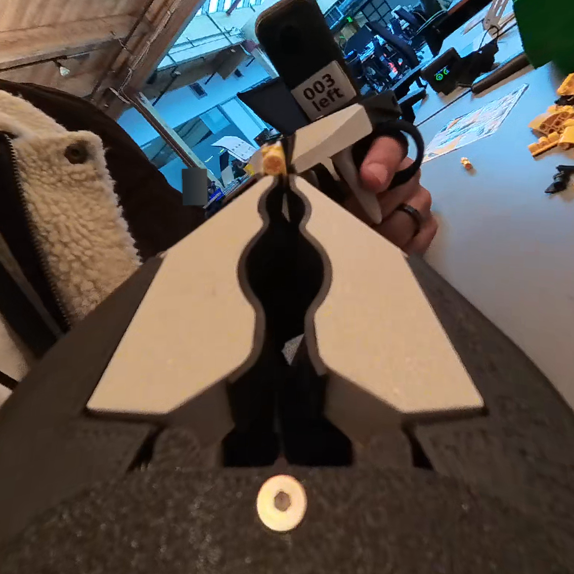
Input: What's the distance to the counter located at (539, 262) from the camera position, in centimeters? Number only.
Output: 24.4
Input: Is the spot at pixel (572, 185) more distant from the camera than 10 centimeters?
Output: yes
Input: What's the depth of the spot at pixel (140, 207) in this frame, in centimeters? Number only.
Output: 33.0
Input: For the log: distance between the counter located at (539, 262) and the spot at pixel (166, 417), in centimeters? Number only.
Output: 24.8
